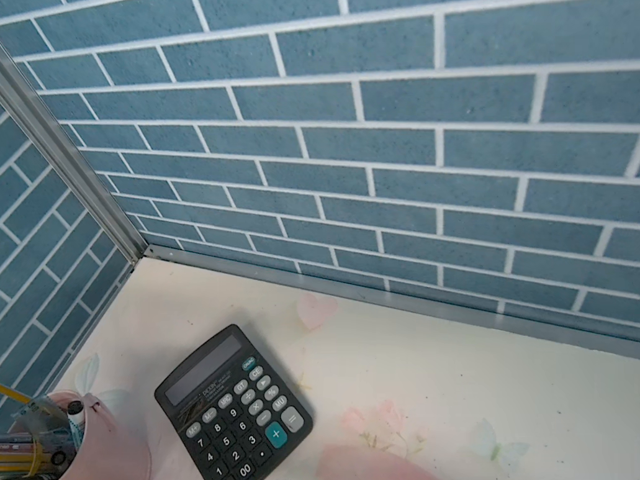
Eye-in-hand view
[request] Could you tell me the width of the black calculator?
[reply] 0.121 m.
[request] Depth to the black calculator, please.
[reply] 0.444 m.
